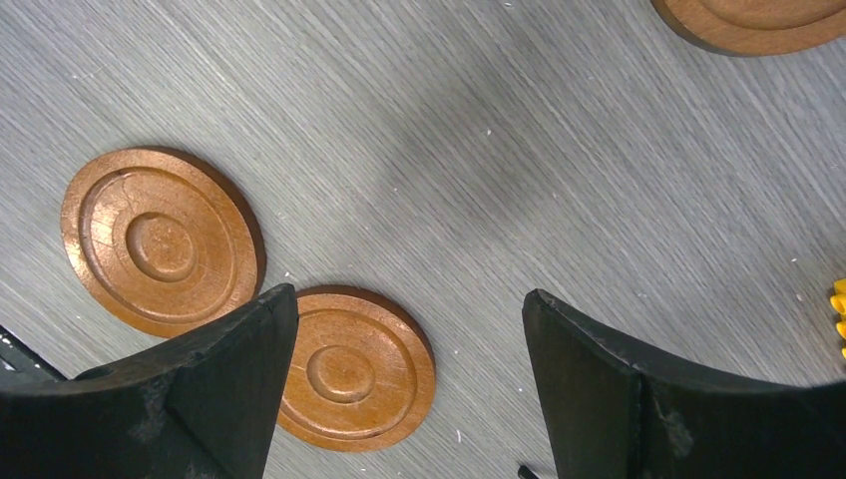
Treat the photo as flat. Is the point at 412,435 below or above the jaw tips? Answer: below
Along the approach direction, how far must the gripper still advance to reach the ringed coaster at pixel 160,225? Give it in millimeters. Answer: approximately 75 mm
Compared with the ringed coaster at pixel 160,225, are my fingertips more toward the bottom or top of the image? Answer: bottom
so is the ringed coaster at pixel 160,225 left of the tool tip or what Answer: yes
